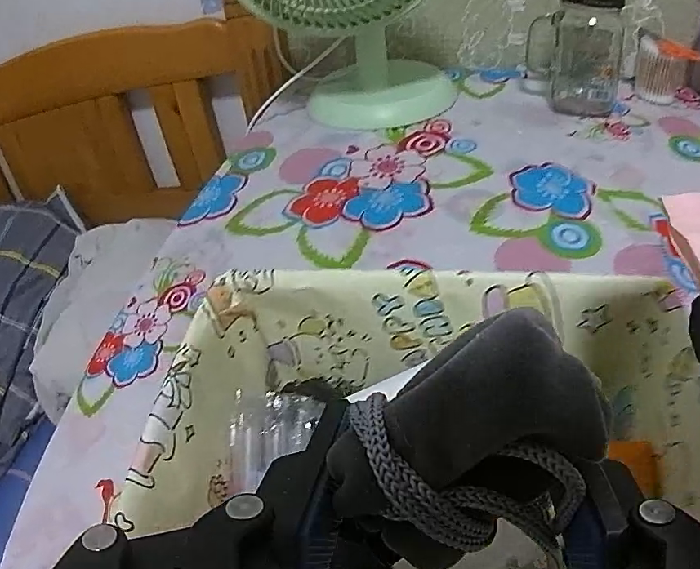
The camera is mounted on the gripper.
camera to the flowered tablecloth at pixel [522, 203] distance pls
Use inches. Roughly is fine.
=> It's about 15 in away.
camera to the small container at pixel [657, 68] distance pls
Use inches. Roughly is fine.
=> It's about 18 in away.
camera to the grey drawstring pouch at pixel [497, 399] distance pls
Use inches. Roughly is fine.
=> It's about 3 in away.
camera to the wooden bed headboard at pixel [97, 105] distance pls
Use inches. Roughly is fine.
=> It's about 29 in away.
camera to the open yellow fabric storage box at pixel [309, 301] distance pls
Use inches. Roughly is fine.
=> It's about 8 in away.
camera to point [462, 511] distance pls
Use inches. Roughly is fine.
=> It's about 3 in away.
